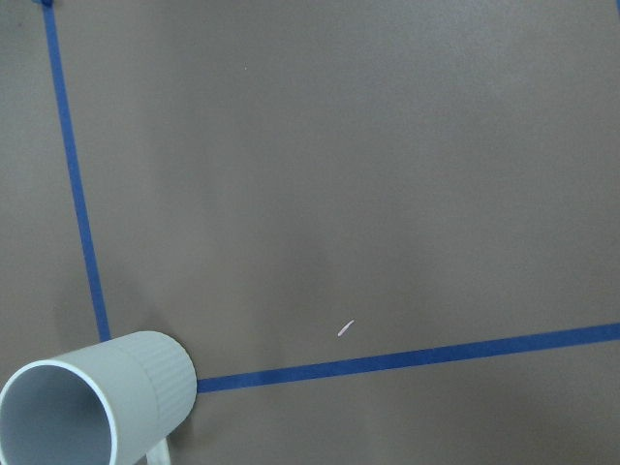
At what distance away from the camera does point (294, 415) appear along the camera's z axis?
0.31 metres

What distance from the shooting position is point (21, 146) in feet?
1.20

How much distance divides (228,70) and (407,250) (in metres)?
0.18

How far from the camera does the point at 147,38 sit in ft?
1.11

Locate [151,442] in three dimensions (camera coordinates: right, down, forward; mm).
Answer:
(-99, 131, 277)

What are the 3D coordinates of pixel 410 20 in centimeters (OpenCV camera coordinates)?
(6.5, -13.8, 29.4)

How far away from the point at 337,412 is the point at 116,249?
0.672 ft

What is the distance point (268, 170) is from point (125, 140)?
0.12 metres

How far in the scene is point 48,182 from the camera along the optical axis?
0.36m

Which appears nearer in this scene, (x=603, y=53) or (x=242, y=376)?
(x=603, y=53)

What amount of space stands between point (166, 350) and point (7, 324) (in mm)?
162

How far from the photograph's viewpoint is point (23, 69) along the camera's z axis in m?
0.37

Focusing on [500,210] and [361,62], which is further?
[361,62]

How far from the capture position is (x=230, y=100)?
32.4cm

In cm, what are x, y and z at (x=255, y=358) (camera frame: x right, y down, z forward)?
(-4.0, 9.1, 32.0)

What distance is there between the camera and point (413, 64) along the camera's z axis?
29.4 centimetres

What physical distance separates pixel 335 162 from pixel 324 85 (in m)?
0.05

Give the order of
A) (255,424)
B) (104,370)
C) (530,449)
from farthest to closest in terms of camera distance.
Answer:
(255,424), (530,449), (104,370)

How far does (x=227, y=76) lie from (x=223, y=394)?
23.1 centimetres

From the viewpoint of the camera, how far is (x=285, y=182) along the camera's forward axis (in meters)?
0.31

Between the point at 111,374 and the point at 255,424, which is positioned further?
the point at 255,424

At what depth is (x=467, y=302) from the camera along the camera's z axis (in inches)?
11.26

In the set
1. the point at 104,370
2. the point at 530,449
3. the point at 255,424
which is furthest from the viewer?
the point at 255,424
